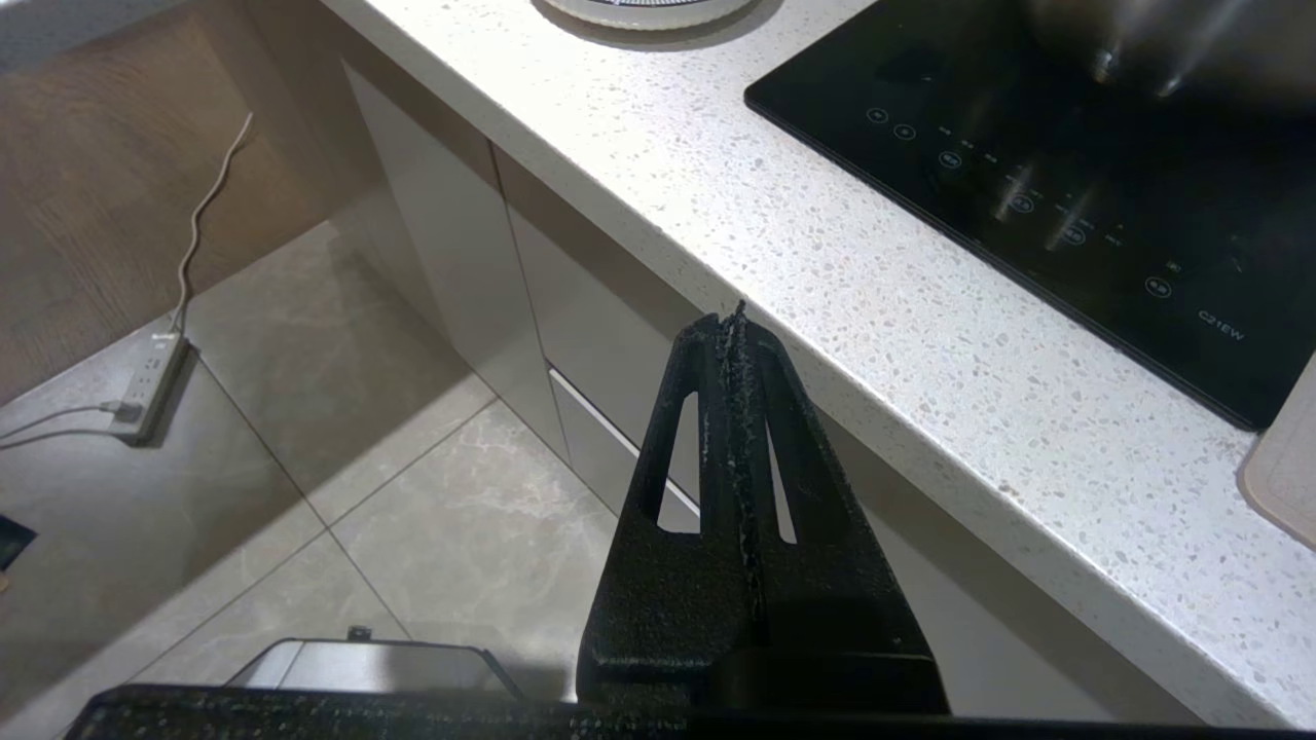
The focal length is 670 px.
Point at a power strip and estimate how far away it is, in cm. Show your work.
Pixel: (167, 347)
Edges: (125, 442), (174, 333)
Span in pixels = √((174 − 125)² + (442 − 333)²) = 120 px
True span ≈ 21.6 cm
Depth = focal length × true span / span in pixels = 670 × 21.6 / 120 = 120.6 cm
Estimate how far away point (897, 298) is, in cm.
32.6
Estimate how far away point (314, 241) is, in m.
1.39
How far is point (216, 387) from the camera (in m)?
1.21
